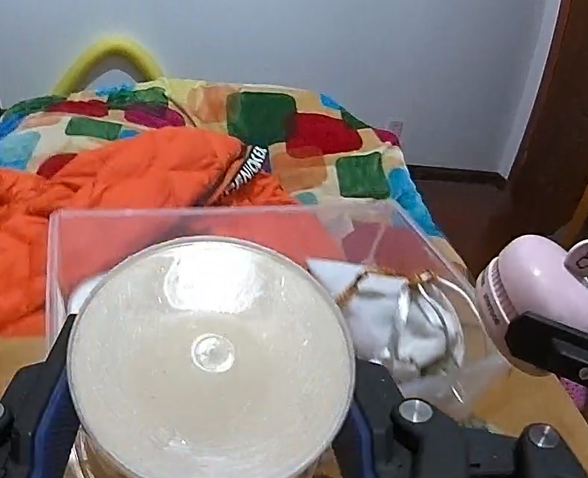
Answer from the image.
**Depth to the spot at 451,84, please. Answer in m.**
2.13 meters

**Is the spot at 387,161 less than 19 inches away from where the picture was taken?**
no

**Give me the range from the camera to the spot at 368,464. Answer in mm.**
74 millimeters

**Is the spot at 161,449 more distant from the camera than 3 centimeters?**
yes

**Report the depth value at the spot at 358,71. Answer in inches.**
76 inches

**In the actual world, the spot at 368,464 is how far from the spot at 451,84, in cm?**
235 centimeters

